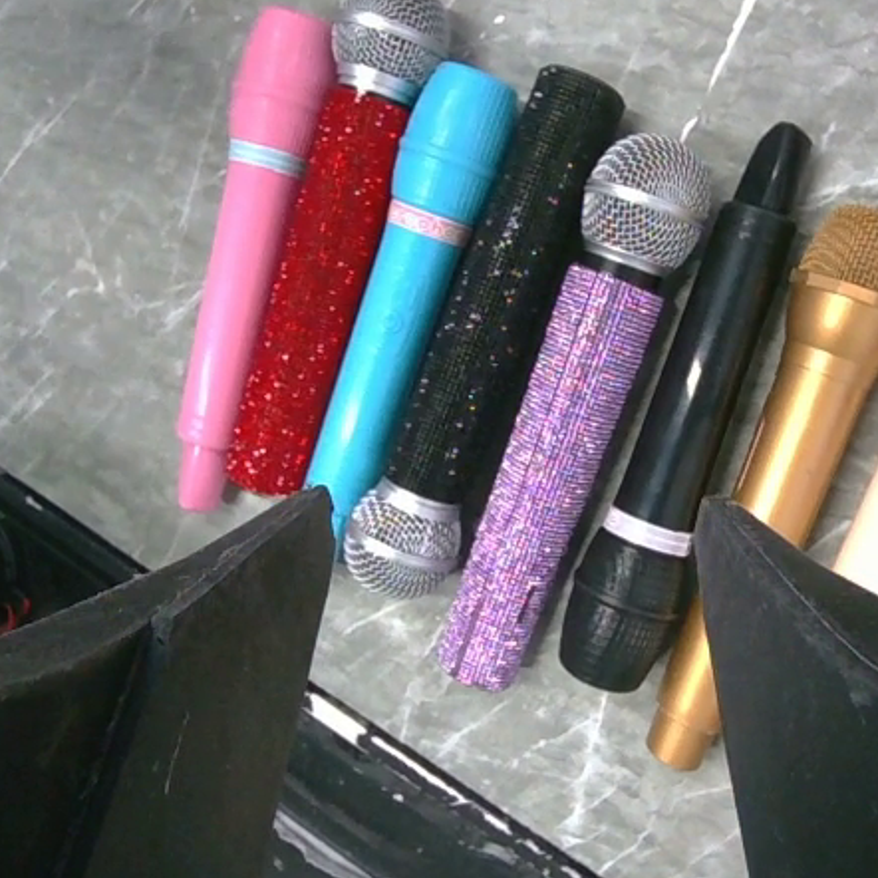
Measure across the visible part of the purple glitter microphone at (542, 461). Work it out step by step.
Physical size ≈ 23.6 cm
Opposite edges: (457, 675), (671, 139)
Size in the image = sqrt((671 - 457)^2 + (675 - 139)^2) = 577 px
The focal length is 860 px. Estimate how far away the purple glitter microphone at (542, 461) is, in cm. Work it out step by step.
Depth = focal length * physical size / size in the image = 860 * 23.6 / 577 = 35.2 cm
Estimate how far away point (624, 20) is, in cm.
37.3
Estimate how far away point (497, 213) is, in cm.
35.7
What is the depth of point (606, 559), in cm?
34.4
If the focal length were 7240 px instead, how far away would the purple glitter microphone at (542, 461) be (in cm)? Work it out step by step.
Depth = focal length * physical size / size in the image = 7240 * 23.6 / 577 = 296.1 cm
